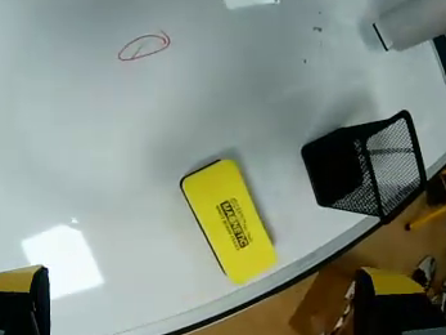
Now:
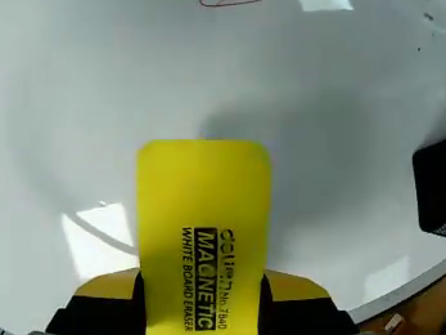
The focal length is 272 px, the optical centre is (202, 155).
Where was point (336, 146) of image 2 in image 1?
[231, 152]
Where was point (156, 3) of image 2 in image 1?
[86, 60]
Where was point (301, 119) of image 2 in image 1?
[202, 137]
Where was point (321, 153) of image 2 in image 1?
[221, 160]
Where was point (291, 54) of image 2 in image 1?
[190, 89]
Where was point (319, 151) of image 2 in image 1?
[218, 158]
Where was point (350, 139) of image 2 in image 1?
[243, 146]
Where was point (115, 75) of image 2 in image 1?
[63, 122]
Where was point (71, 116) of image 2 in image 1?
[35, 157]
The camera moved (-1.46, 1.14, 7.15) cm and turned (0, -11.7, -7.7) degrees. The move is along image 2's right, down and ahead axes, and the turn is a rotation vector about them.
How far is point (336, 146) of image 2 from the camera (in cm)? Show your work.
In image 1: (231, 152)
Lens distortion: too large to triangulate
Depth by eye ≈ 17.4 cm
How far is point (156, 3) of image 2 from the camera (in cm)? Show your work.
In image 1: (86, 60)
Lens distortion: too large to triangulate
Depth by eye ≈ 17.8 cm
